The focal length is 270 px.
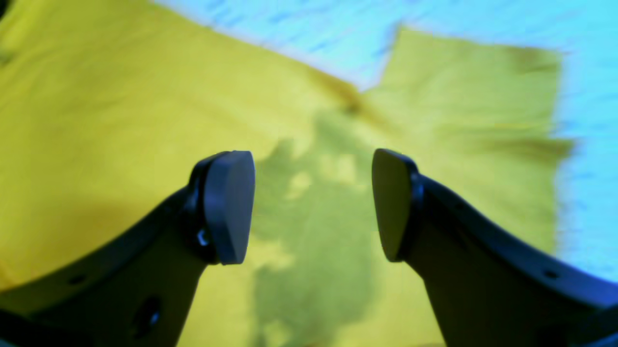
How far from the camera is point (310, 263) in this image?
242mm

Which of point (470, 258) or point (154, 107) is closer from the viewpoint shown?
point (470, 258)

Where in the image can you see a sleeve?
(463,120)

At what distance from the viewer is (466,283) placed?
0.064 m

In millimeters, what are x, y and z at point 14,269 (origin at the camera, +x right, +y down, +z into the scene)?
(-227, 74, 199)

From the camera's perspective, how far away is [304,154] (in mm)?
252

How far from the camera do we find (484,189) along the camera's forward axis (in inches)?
10.76

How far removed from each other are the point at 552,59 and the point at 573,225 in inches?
7.35

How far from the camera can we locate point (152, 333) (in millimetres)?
64

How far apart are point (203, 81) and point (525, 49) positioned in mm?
342

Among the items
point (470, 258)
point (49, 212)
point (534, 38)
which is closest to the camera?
point (470, 258)

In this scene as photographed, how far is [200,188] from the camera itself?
0.082 m

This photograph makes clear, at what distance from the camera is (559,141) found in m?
0.290

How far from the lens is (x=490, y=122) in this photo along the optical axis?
28.0 centimetres

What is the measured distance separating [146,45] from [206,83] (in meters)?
0.065

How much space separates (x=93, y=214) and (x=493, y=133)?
386 millimetres

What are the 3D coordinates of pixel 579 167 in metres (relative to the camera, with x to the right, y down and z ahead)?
(0.303, -0.007, 0.292)

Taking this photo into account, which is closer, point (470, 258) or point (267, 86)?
point (470, 258)
